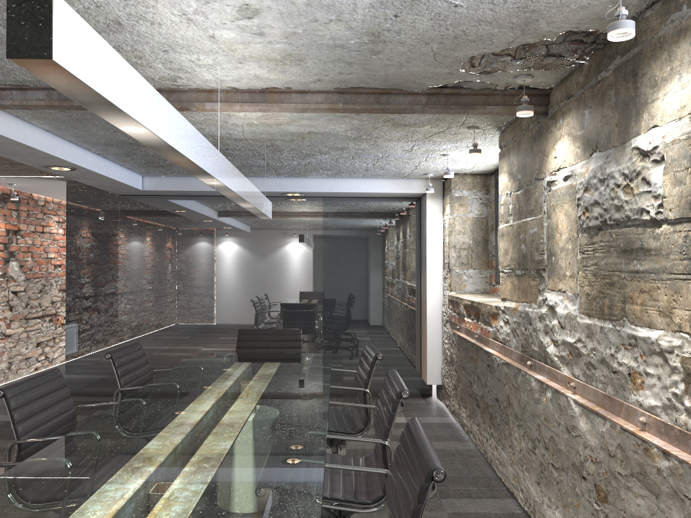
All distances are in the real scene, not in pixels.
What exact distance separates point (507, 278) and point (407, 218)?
2590 mm

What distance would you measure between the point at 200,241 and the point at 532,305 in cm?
388

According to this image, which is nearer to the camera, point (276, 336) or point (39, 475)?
point (39, 475)

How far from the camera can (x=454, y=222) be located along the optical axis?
5351mm

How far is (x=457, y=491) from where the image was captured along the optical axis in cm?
348

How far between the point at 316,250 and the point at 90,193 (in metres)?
2.36

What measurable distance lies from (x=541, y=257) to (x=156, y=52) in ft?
6.46

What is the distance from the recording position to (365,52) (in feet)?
7.78

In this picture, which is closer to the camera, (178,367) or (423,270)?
(178,367)

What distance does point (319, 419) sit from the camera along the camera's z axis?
231cm

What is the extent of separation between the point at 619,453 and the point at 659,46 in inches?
54.2

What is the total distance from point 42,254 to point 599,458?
506 centimetres

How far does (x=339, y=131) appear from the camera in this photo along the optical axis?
374 centimetres

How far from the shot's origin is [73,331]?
19.8 ft

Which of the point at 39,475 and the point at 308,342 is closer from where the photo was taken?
the point at 39,475

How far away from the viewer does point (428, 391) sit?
6.04 m

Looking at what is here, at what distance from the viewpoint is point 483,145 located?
4.14m

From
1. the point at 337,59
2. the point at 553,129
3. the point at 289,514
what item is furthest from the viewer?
the point at 553,129

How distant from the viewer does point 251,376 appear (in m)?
3.21

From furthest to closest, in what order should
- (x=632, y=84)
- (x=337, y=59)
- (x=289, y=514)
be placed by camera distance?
(x=337, y=59), (x=632, y=84), (x=289, y=514)

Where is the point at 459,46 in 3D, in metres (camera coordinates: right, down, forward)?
(0.44, -0.82, 2.29)

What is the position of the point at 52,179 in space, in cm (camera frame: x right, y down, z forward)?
(-282, -76, 575)

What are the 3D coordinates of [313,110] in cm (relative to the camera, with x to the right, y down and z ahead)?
(-16, -72, 290)
